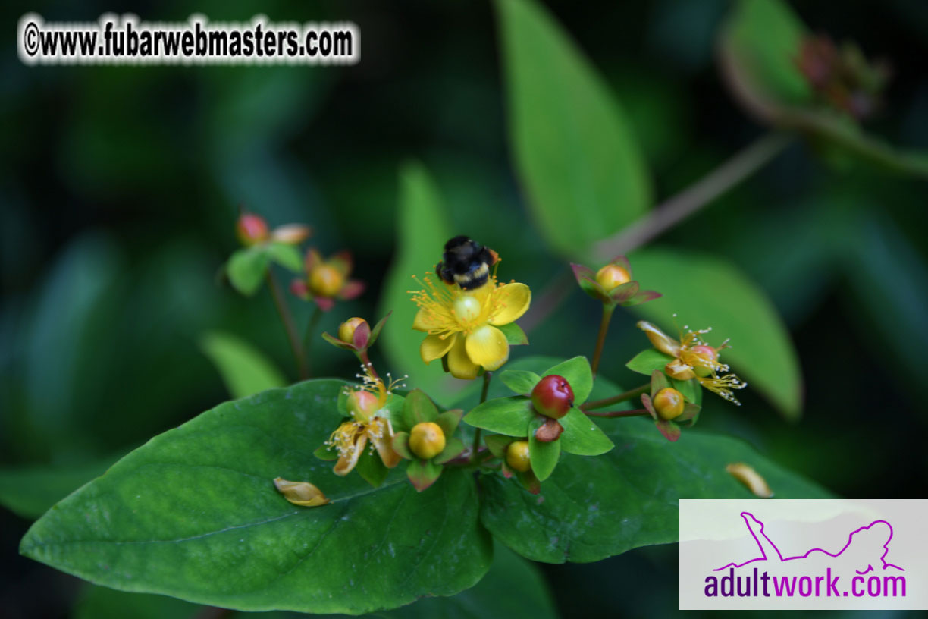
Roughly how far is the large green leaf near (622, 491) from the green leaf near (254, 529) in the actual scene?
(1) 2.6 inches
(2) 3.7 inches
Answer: 1
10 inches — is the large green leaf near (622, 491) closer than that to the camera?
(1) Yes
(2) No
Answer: 1
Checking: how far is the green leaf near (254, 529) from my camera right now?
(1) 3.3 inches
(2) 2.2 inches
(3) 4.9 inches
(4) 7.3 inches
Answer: 4
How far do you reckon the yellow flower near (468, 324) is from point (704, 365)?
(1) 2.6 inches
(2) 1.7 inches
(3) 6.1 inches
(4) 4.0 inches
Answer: 2
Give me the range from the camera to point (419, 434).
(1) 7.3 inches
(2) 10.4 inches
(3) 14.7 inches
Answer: 1
